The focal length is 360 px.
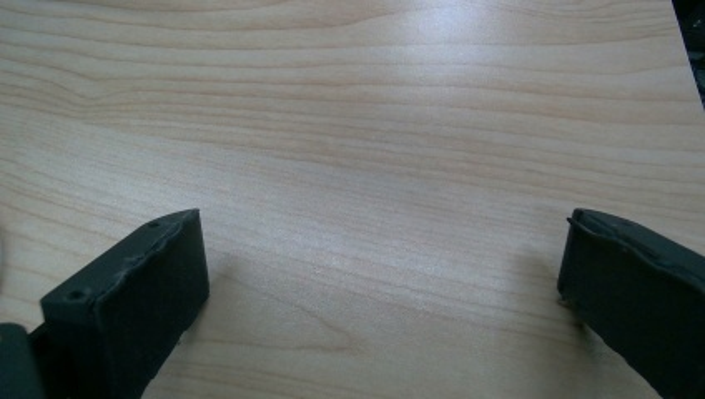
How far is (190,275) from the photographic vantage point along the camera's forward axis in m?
0.077

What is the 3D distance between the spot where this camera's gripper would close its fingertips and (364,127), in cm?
3.5

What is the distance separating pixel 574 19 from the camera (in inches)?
5.77

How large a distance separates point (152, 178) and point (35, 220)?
0.113 feet

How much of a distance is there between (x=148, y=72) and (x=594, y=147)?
16.0 cm

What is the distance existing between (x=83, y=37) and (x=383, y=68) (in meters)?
0.119

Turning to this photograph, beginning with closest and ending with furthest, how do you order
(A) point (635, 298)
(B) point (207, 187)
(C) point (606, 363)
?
(A) point (635, 298) → (C) point (606, 363) → (B) point (207, 187)

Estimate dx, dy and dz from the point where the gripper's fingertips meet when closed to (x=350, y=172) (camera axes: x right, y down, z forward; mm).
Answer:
(-9, -17, 2)

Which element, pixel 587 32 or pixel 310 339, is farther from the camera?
pixel 587 32

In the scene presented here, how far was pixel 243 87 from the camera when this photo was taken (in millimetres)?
130

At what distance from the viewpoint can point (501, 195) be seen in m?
0.111

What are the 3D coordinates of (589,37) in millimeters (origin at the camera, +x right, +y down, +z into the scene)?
(95, -65, 142)

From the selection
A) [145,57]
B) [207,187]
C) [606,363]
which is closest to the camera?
[606,363]

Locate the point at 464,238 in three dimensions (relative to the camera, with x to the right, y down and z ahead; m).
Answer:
(0.033, 0.011, 0.104)

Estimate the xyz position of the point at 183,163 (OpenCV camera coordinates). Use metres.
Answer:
(-0.054, -0.012, 0.116)

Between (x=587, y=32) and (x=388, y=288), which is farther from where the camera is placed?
(x=587, y=32)

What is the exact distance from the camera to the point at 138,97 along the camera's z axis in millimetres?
128

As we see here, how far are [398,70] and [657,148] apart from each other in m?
0.091

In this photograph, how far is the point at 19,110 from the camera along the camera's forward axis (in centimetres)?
12.6

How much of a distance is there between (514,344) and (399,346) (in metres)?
0.029

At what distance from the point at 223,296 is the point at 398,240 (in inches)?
1.98

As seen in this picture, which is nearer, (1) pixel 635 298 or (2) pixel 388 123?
(1) pixel 635 298

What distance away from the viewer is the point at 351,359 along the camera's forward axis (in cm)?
8.9

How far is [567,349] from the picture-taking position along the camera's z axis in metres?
0.091

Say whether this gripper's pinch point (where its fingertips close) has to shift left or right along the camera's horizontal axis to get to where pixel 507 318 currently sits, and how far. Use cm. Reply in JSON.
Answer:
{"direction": "right", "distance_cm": 3.2}

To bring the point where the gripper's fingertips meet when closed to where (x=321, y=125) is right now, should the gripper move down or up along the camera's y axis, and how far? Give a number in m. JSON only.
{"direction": "up", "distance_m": 0.034}

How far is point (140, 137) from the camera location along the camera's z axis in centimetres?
12.0
